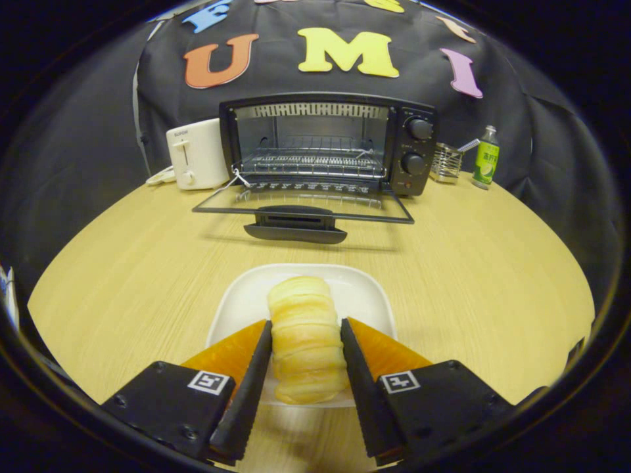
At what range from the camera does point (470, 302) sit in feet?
0.502

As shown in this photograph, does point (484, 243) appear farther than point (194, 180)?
No

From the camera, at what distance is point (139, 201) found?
37.5 cm

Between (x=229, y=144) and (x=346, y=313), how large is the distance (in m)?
0.315

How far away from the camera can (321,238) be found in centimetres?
21.9

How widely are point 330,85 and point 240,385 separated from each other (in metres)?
0.789

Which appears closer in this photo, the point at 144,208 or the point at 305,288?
the point at 305,288

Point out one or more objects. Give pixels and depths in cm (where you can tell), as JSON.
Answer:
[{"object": "handle", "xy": [295, 230], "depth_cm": 21.6}, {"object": "wire rack", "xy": [313, 163]}, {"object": "white square plate", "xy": [369, 295], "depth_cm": 17.3}, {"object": "green bottle", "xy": [486, 159]}, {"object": "white pop-up toaster", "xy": [197, 155], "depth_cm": 31.6}, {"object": "black toaster oven", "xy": [329, 140], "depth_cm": 46.8}]

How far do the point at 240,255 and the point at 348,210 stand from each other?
16.3 centimetres

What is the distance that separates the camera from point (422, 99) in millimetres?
512

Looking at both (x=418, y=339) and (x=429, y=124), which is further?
(x=429, y=124)

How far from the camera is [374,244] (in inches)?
9.27

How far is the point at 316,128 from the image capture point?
455 mm

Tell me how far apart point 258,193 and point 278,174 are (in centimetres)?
6.6

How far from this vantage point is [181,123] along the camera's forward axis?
59.5 centimetres

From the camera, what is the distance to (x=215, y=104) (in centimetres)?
56.0

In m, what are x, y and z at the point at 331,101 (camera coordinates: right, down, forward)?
(0.023, -0.209, 0.235)

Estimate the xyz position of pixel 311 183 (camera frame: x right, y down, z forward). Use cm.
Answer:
(-0.5, -8.5, 29.2)
